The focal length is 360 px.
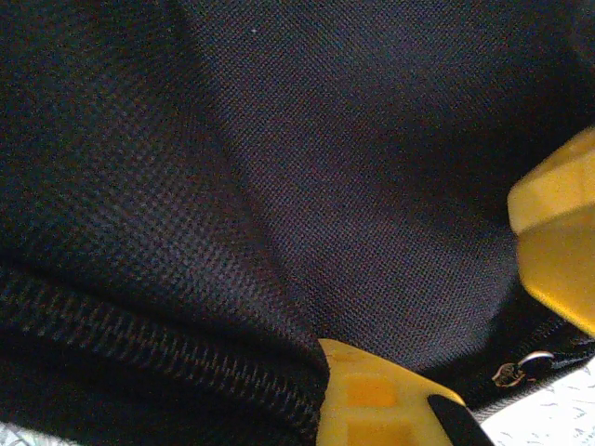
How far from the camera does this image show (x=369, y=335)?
0.107 meters

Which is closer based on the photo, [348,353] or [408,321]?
[348,353]

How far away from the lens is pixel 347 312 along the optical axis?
4.14 inches

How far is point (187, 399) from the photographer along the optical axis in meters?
0.064

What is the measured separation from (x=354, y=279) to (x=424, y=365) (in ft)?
0.115

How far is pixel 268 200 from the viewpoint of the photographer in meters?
0.103

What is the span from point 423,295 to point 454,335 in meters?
0.015

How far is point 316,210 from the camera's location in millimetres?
103

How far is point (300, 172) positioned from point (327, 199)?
1.1 cm

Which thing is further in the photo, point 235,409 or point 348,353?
point 348,353

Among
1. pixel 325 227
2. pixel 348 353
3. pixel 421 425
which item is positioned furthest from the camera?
pixel 325 227

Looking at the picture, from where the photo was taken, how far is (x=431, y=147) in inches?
4.47

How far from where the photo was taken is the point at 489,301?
0.364 feet

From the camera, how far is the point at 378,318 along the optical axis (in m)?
0.106

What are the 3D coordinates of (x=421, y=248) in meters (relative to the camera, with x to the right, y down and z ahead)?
(0.037, 0.008, 0.111)

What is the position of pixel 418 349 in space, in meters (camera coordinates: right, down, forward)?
(0.036, 0.038, 0.109)

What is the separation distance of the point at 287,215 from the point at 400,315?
4.5cm
